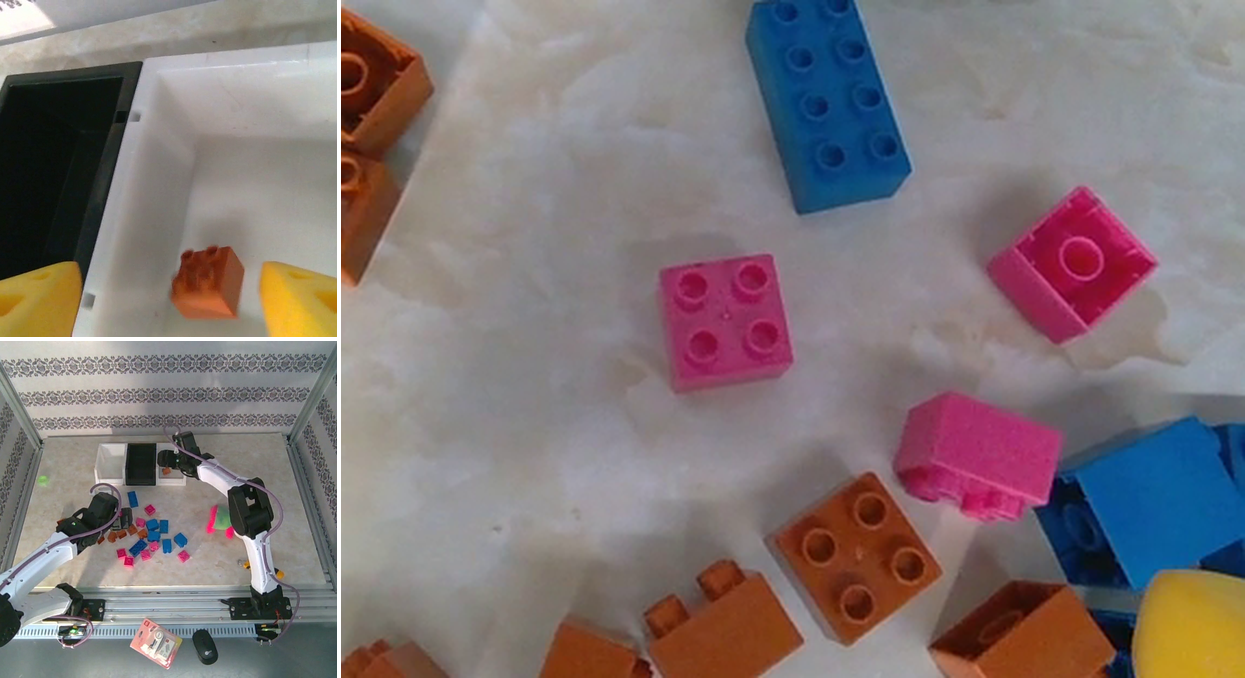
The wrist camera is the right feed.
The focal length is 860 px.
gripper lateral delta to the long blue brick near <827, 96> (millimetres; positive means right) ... +33
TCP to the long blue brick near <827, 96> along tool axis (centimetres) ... 18
